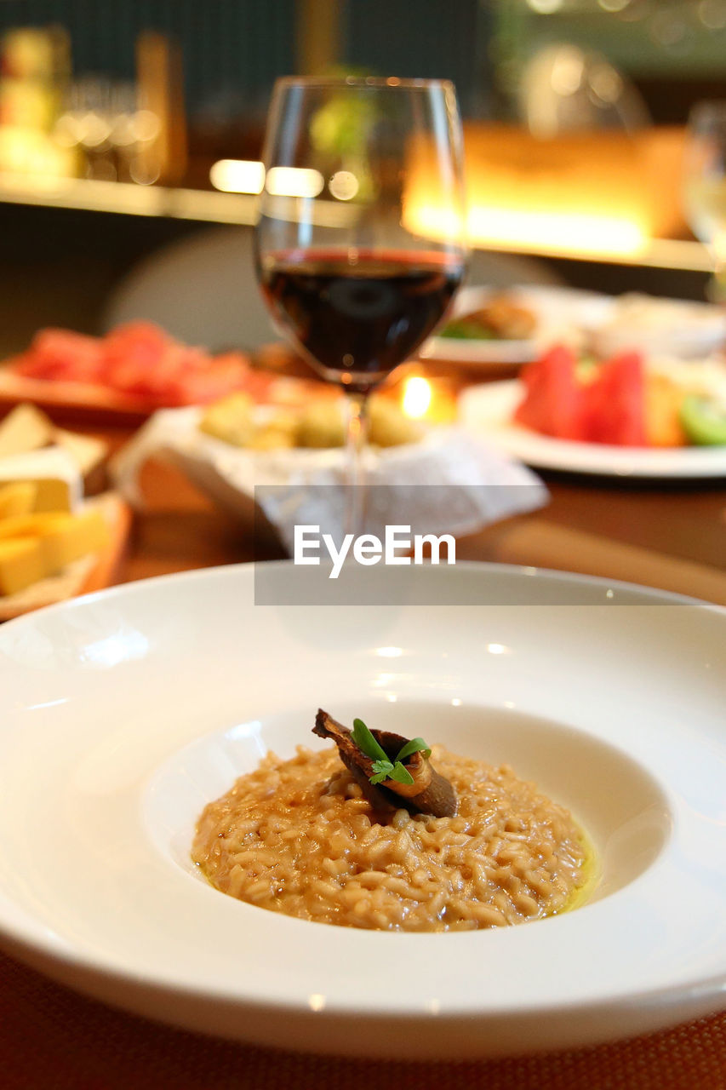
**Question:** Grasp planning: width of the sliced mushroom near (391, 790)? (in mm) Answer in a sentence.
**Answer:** To fit around the sliced mushroom near (391, 790), the fingers should spread 25 millimetres.

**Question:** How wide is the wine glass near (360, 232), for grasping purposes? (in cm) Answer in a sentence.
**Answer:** In reality, the wine glass near (360, 232) is 9.1 centimetres wide.

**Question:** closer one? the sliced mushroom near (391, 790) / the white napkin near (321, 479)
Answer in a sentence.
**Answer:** In this photo, of the sliced mushroom near (391, 790) and the white napkin near (321, 479), the one closer to the camera is the sliced mushroom.

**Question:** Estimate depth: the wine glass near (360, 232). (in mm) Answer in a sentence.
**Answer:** From the lens, the wine glass near (360, 232) is about 786 millimetres away.

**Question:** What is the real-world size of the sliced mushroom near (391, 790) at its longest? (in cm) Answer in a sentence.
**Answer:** The actual length of the sliced mushroom near (391, 790) is close to 5.6 centimetres.

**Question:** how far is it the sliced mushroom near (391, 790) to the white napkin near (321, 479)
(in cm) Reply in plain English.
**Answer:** Straight-line distance, the sliced mushroom near (391, 790) to the white napkin near (321, 479): 25.2 centimetres.

